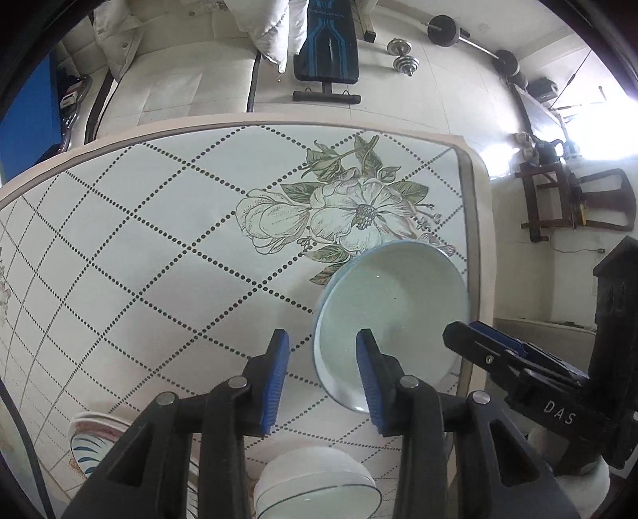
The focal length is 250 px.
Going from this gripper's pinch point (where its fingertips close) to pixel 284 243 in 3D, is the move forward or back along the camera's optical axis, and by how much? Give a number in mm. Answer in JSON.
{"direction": "forward", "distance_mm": 52}

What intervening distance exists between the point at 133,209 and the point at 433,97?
148.9 centimetres

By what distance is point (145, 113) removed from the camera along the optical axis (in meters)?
0.37

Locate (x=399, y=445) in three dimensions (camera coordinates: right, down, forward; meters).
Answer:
(0.093, 0.207, 0.226)

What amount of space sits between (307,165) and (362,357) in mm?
148

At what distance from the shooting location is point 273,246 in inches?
7.11

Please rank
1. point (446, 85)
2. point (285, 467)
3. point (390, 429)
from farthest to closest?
1. point (446, 85)
2. point (285, 467)
3. point (390, 429)

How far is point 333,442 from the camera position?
0.20 meters

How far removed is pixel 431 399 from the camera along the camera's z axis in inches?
2.55

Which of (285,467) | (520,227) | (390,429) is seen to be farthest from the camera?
(520,227)

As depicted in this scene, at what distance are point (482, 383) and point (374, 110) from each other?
112.7 cm

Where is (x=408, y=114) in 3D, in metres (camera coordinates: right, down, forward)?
(0.437, -0.780, 0.977)

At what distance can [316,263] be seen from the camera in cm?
18.9

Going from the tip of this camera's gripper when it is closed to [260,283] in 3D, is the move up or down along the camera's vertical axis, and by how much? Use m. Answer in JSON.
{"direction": "up", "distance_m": 0.026}

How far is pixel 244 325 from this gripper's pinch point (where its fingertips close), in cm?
7.7

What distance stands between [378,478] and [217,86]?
79.0 centimetres

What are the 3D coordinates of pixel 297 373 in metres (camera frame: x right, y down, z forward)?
(-0.019, 0.085, 0.192)

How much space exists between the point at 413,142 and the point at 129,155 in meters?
0.26

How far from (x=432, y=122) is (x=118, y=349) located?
1428 millimetres

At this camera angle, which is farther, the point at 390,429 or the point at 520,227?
the point at 520,227

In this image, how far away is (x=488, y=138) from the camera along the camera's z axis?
112.6 cm

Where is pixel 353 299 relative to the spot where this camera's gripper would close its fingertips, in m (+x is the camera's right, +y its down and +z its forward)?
(0.025, -0.013, 0.059)

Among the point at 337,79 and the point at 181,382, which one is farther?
the point at 337,79

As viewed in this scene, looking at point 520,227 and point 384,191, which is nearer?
point 384,191

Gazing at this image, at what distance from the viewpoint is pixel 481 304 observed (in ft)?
0.77

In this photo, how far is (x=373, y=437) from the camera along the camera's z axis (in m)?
0.22

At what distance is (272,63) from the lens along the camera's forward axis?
0.50m
